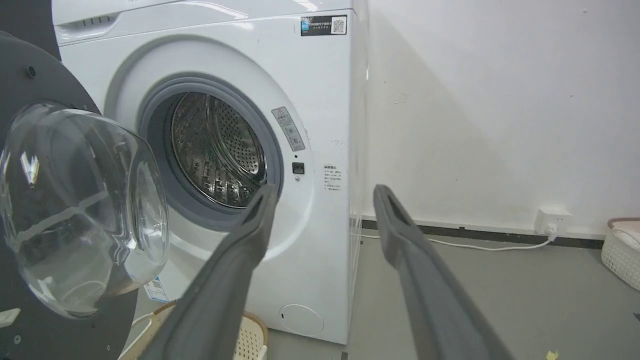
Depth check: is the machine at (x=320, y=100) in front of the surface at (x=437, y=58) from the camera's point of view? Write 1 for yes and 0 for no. 1
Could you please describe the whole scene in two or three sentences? A white front-loading washing machine stands on a grey floor against a white wall, with its round door swung open to the left. Two dark gripper fingers reach in from the bottom of the view, and light-coloured baskets are partly visible near the bottom and at the right edge. A white cable runs along the floor to a socket low on the wall.
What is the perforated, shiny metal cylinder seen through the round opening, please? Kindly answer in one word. Drum
